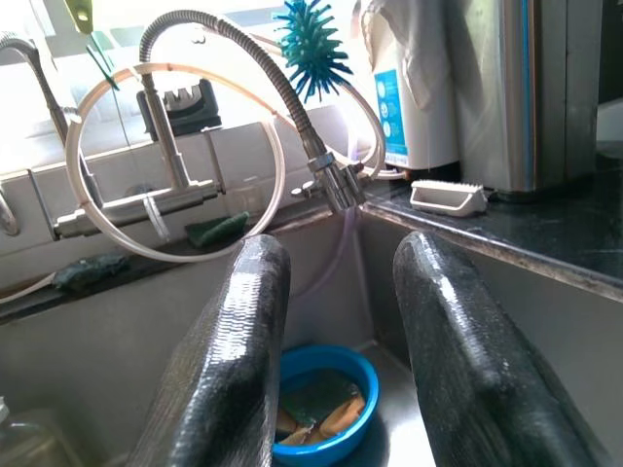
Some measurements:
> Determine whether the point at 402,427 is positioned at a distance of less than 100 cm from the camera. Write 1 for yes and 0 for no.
1
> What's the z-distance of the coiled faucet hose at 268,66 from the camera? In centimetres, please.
Somewhere near 32.7 cm.
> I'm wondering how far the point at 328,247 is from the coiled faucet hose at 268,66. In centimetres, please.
Somewhere around 25.7 cm.
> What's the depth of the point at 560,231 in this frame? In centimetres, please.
Estimated at 30.6 cm.
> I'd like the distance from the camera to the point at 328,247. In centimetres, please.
Around 52.1 cm.
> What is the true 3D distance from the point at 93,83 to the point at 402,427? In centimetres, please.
Somewhere around 50.2 cm.
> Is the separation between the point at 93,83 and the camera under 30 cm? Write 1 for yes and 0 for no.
0
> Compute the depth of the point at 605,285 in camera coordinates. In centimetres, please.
Somewhere near 23.9 cm.
